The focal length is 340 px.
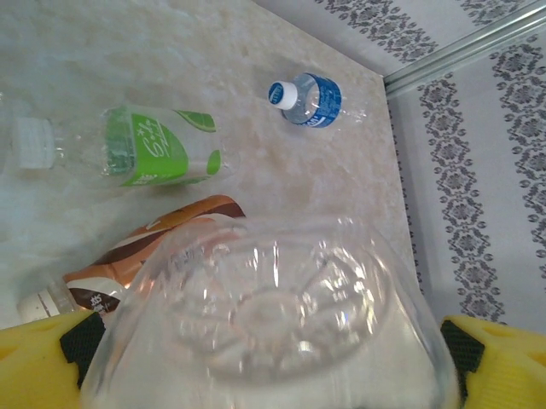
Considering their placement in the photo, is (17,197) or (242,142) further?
(242,142)

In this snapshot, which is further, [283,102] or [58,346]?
[283,102]

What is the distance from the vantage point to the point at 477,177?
2.015 feet

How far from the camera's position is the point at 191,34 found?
360mm

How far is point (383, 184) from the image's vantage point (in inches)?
23.18

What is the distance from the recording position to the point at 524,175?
56.2cm

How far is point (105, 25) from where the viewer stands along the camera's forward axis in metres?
0.295

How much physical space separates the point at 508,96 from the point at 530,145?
3.72 inches

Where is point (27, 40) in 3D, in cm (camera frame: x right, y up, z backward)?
(-18.1, 12.6, -25.1)

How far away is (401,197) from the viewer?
0.628 metres

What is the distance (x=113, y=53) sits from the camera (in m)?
0.295

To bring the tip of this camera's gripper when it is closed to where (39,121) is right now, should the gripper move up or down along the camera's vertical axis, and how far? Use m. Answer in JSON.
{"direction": "up", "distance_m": 0.089}

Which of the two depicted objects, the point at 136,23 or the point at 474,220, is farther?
the point at 474,220

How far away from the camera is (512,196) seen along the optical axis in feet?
1.882

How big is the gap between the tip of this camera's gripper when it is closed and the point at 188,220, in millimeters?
176

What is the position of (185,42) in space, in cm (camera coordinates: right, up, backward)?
(-8.6, 17.5, -35.3)

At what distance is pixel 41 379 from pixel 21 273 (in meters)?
0.187

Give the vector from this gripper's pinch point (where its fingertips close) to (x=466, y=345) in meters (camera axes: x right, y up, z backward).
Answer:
(0.051, -0.002, 0.008)

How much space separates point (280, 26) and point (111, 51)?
0.263m

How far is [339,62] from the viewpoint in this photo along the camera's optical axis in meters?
0.567

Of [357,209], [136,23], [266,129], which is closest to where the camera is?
[136,23]

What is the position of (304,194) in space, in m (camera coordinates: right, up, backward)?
(0.049, 0.016, -0.438)

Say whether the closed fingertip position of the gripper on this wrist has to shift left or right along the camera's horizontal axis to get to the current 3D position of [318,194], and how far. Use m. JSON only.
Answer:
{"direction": "right", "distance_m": 0.069}

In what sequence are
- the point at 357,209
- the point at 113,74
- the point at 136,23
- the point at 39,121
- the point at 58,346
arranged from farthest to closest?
the point at 357,209
the point at 136,23
the point at 113,74
the point at 39,121
the point at 58,346

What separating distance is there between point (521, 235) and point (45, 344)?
2.250 ft

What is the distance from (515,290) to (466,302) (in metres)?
0.084
